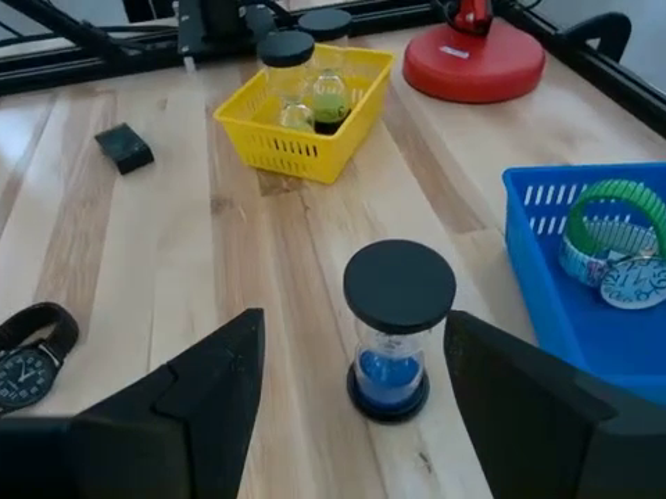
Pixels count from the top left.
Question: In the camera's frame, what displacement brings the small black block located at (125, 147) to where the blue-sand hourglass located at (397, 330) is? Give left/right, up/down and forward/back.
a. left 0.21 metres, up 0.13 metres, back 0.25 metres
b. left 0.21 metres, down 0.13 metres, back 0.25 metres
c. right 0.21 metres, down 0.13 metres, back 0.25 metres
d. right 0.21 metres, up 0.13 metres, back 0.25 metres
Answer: c

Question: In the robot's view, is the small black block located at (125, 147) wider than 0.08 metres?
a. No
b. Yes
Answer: a

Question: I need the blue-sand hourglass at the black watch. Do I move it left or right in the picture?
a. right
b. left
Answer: b

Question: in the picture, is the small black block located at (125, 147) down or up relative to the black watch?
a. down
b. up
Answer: b

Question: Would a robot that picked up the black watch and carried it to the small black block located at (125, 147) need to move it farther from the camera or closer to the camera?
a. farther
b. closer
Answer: a

